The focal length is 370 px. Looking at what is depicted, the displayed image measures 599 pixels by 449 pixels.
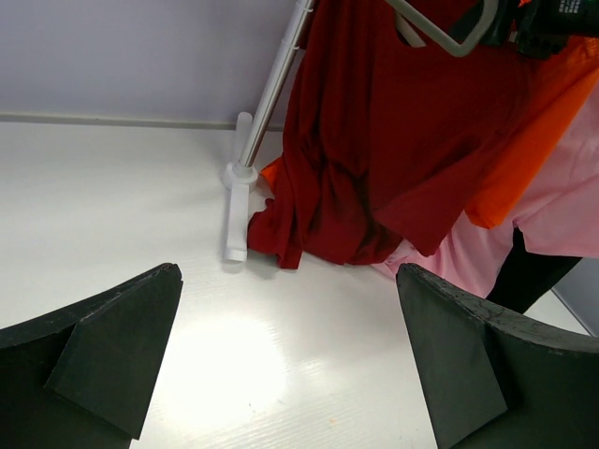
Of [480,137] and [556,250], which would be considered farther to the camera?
[556,250]

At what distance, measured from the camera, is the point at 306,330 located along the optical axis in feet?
1.627

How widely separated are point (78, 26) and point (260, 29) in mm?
286

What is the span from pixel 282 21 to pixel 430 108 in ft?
1.138

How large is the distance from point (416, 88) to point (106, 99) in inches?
20.24

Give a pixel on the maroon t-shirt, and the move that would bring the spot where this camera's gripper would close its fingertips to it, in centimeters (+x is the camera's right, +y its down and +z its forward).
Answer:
[393, 140], offset (13.7, -14.4, 37.7)

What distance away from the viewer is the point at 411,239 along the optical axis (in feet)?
1.663

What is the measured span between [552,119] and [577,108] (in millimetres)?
26

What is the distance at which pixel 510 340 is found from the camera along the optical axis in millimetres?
71

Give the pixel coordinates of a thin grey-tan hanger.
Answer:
(449,38)

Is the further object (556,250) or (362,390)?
(556,250)

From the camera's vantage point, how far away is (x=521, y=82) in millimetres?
397

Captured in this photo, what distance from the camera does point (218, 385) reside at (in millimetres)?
412

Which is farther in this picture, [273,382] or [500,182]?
[500,182]

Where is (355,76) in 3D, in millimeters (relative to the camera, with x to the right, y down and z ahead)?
(80, -233, 553)

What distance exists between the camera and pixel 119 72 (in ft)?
1.983

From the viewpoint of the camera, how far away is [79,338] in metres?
0.083

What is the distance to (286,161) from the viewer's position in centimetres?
62.7

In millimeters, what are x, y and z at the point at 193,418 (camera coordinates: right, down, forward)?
(-115, 199, 383)
